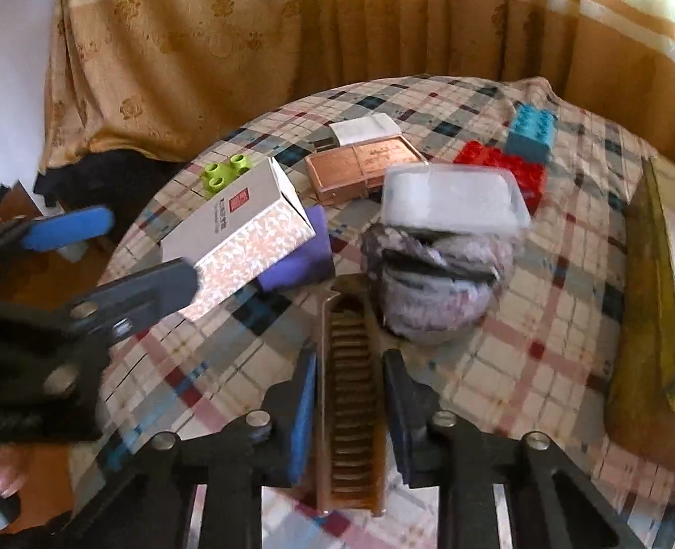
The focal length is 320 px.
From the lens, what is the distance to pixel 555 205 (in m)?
0.172

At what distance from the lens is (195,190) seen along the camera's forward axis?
21.1 cm

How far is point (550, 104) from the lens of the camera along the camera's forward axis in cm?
25.6

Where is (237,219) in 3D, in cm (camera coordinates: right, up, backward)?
(-4.1, 2.3, -12.5)

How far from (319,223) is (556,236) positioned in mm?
142

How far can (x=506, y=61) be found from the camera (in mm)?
463

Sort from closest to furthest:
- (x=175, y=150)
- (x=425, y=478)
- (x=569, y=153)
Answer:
1. (x=425, y=478)
2. (x=569, y=153)
3. (x=175, y=150)

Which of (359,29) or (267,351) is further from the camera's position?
(359,29)

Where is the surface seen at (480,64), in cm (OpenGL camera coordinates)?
(29.5, 44.3, -50.2)

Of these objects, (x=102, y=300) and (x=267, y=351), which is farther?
(x=267, y=351)

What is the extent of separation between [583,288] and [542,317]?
37mm

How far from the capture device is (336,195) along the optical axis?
185mm

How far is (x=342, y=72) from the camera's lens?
38.64 inches

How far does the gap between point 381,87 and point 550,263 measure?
9.92 inches

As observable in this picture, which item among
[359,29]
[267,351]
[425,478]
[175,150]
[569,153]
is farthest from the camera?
[175,150]

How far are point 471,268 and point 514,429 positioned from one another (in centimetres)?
6.9

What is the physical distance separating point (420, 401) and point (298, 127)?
0.796ft

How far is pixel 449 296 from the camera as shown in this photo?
4.39 inches

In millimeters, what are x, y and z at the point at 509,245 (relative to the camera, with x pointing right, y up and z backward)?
(77, 13, -126)

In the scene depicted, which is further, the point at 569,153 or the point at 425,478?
the point at 569,153

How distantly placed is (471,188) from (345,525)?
0.545ft

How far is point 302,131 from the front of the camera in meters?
0.248

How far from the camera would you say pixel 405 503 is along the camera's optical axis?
9.1cm
